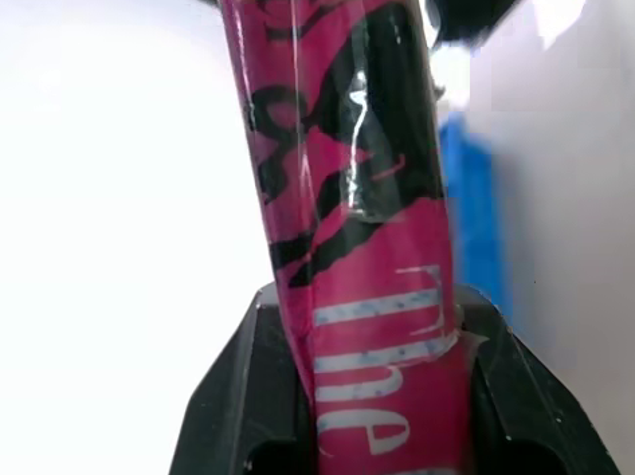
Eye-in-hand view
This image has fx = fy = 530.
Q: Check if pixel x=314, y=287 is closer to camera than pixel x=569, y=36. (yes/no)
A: Yes.
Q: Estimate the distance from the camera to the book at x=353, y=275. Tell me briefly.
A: Roughly 57 mm from the viewpoint.
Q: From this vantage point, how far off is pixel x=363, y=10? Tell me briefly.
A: Close to 60 mm.
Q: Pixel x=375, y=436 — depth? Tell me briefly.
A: Its depth is about 56 mm.
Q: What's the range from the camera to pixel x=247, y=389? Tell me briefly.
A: I'd say 60 mm.
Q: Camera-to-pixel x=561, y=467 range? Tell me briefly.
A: It's about 54 mm away.
